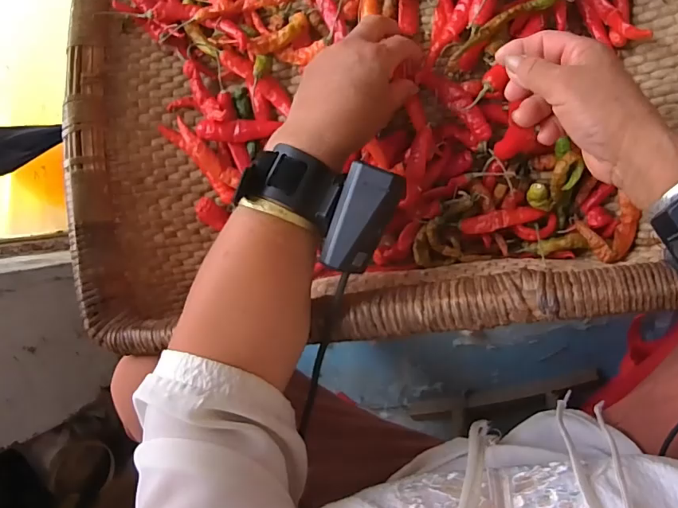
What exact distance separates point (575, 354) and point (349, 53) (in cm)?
55.9

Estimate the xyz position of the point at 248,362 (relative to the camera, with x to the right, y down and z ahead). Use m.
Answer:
(-0.056, 0.067, 0.294)

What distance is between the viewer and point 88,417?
74.5 cm

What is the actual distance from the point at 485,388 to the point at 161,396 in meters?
0.556

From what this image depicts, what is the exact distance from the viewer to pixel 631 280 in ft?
0.864

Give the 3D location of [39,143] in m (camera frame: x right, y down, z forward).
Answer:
(-0.520, -0.174, 0.715)

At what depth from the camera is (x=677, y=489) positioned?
0.654 ft

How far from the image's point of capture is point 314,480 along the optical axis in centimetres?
39.3

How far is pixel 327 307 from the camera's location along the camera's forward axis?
0.331 m

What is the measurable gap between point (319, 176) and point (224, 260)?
80mm

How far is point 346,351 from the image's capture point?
0.795m

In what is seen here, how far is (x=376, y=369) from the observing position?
775 millimetres

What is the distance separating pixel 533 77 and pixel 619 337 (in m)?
0.539

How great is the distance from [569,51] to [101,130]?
0.392 metres

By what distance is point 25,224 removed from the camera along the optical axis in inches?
34.10

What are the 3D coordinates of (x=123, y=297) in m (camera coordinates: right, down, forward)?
(-0.189, 0.041, 0.401)

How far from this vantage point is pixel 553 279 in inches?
11.38

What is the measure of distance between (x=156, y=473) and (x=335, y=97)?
0.260 meters
